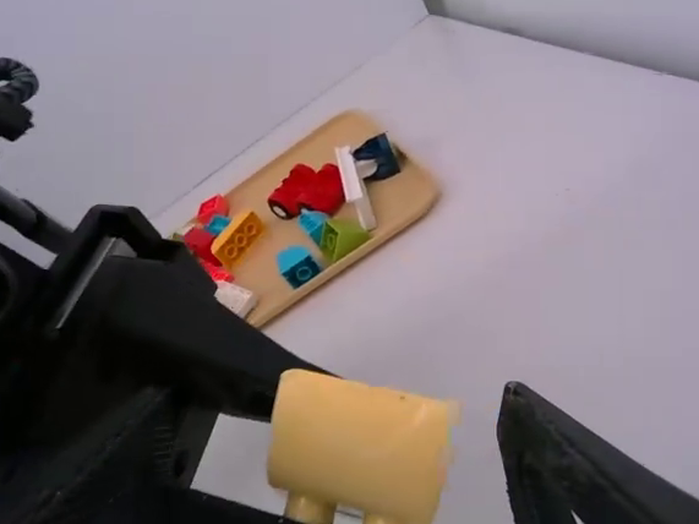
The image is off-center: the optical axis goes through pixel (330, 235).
Give me the signed offset of the car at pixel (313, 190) from the camera along each of the axes x right, y down, z forward, in m.
[-0.017, -0.046, 0.485]
